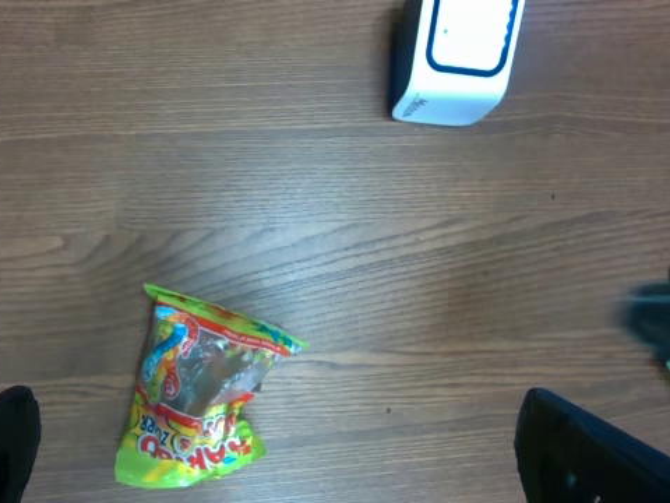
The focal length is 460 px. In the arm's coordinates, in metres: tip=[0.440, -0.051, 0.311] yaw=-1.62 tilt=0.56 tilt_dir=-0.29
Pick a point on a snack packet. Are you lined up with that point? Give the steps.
Snack packet: pixel (215, 350)
Spot straight below the gripper: (219, 321)
Gap right in the picture ≈ -0.003 m
Gap up in the picture ≈ -0.022 m
Picture right, in the arm's axes = (cos(yaw), sin(yaw)) = (cos(-1.62), sin(-1.62)) = (-0.049, -0.999)
Picture up, in the arm's axes = (-sin(yaw), cos(yaw)) = (0.999, -0.049)
Move = gap right × picture right + gap up × picture up = -0.003 × (-0.049, -0.999) + (-0.022) × (0.999, -0.049) = (-0.022, 0.004) m
Target = tip + move = (0.440, -0.051) + (-0.022, 0.004) = (0.418, -0.047) m
Length of the move = √((-0.022)² + 0.004²) = 0.022 m
Lined up (within 0.02 m)? 0.022 ≥ 0.02, so no
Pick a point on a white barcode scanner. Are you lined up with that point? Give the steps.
White barcode scanner: pixel (457, 34)
Spot straight below the gripper: (219, 321)
Gap right in the picture ≈ 0.191 m
Gap up in the picture ≈ 0.240 m
Picture right, in the arm's axes = (cos(yaw), sin(yaw)) = (cos(-1.62), sin(-1.62)) = (-0.049, -0.999)
Picture up, in the arm's axes = (-sin(yaw), cos(yaw)) = (0.999, -0.049)
Move = gap right × picture right + gap up × picture up = 0.191 × (-0.049, -0.999) + 0.240 × (0.999, -0.049) = (0.230, -0.203) m
Target = tip + move = (0.440, -0.051) + (0.230, -0.203) = (0.670, -0.254) m
Length of the move = √(0.230² + (-0.203)²) = 0.307 m
Lined up (within 0.02 m)? 0.307 ≥ 0.02, so no
